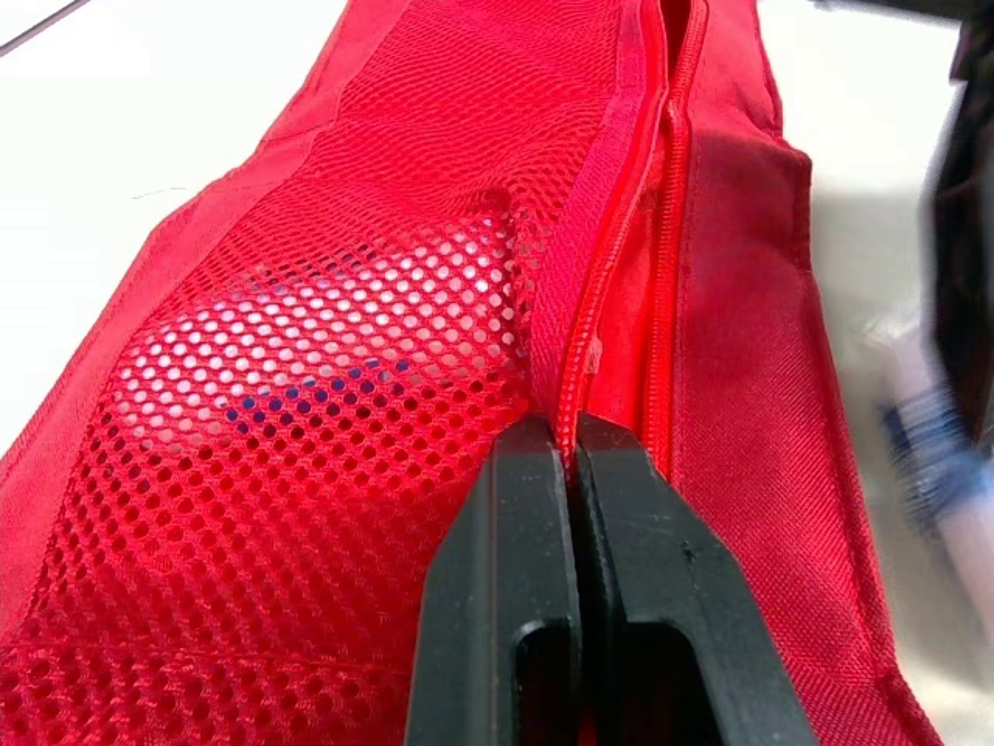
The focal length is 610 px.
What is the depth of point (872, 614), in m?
0.10
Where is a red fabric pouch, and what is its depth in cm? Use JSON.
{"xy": [513, 209], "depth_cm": 12.4}
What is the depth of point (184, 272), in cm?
14.0
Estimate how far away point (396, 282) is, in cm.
12.0
